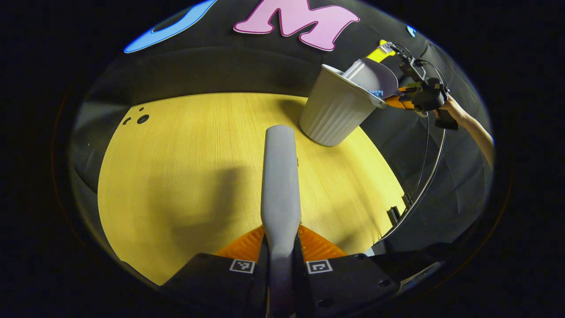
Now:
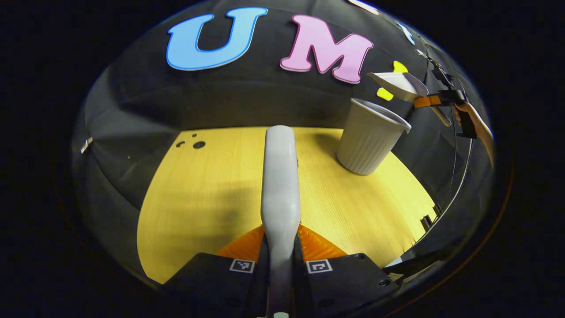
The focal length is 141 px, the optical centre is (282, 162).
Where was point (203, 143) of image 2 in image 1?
[147, 116]
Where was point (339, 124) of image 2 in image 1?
[303, 91]
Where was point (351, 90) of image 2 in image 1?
[321, 57]
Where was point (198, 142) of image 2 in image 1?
[143, 117]
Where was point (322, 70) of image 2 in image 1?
[286, 34]
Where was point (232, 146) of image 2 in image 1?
[175, 119]
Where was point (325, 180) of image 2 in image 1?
hidden
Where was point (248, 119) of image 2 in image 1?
[197, 86]
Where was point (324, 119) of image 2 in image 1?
[285, 86]
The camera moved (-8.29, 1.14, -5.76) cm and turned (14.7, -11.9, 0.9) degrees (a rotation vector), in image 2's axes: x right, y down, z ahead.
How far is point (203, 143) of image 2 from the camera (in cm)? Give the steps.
Match in image 1: (147, 116)
Lens distortion: too large to triangulate
Depth by eye ≈ 46.6 cm
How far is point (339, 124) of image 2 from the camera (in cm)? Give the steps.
Match in image 1: (303, 91)
Lens distortion: too large to triangulate
Depth by eye ≈ 68.5 cm
